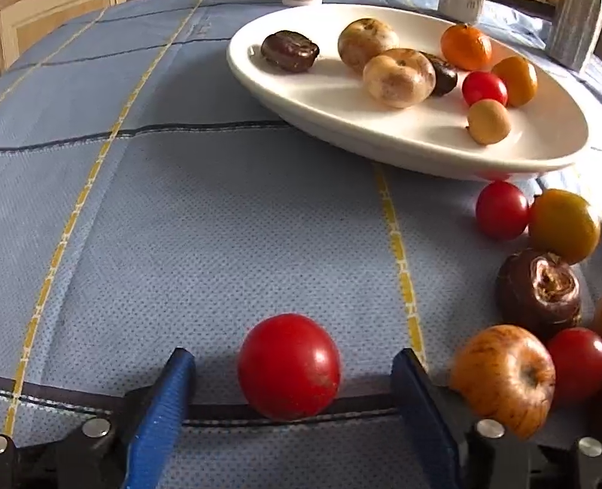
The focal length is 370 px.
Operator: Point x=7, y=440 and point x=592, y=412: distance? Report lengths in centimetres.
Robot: About 19.8 cm apart.
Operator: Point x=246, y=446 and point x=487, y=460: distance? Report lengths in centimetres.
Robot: About 7.4 cm apart.
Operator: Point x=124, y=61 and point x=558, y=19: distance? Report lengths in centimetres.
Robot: About 54.8 cm apart.
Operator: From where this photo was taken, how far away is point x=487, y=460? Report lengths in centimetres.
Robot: That's 6.0 cm.
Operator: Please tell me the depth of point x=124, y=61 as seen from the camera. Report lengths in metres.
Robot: About 0.289 m from the camera.
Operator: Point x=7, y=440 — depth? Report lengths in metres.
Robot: Point x=7, y=440 sits about 0.056 m away.
